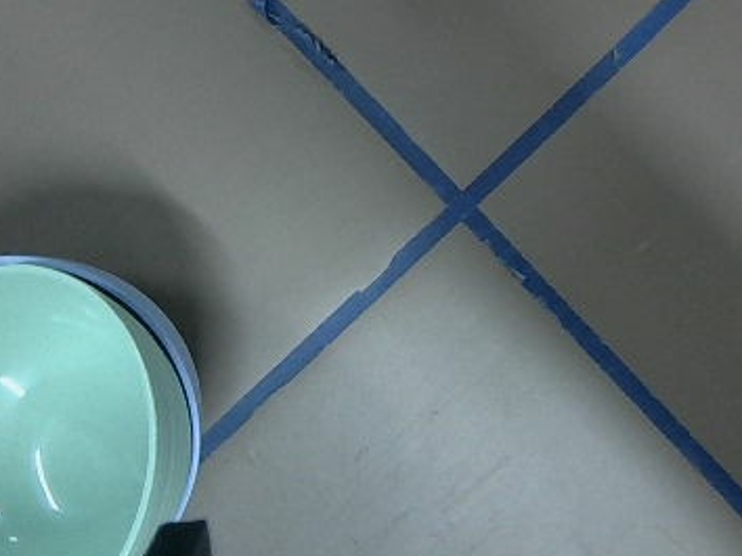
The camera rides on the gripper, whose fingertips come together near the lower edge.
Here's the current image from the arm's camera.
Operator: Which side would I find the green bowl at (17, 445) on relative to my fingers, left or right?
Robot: Left.
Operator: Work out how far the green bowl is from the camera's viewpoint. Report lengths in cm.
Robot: Approximately 45.5 centimeters.
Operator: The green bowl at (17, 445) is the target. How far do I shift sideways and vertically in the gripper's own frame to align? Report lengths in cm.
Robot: Left 20.5 centimeters, down 9.4 centimeters.
